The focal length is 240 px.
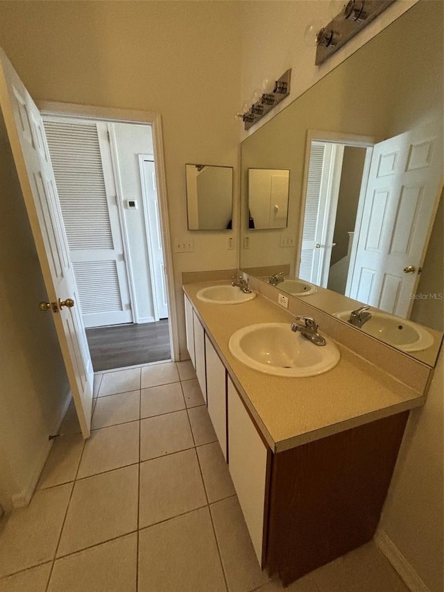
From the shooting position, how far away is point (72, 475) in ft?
4.27

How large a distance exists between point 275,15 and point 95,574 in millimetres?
2760

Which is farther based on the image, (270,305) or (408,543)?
(270,305)

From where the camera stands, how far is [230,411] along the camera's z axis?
3.22 feet

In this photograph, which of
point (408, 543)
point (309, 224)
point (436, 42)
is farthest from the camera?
point (309, 224)

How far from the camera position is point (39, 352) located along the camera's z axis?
1.51 m

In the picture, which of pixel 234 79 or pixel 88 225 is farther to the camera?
pixel 88 225

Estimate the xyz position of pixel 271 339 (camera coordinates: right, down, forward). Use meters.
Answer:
(0.25, 0.22, 1.22)

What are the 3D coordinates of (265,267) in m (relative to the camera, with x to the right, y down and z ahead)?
(0.32, -0.21, 1.75)

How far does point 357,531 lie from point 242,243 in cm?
183

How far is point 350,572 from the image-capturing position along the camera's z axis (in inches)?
36.7

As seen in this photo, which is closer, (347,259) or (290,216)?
(347,259)

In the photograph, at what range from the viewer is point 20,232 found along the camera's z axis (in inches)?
55.9

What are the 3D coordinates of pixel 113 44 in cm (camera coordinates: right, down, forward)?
(-68, -157, 150)

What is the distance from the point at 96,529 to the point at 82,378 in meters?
0.83

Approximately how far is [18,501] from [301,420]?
1445 millimetres

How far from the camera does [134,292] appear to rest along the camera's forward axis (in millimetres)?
3139

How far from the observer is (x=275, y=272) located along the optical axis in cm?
162

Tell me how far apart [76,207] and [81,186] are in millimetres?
239

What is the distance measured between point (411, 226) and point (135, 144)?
9.47ft

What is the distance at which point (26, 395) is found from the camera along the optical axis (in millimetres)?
1287

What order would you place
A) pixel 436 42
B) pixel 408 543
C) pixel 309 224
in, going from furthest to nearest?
1. pixel 309 224
2. pixel 408 543
3. pixel 436 42

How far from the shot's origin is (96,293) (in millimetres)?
3018
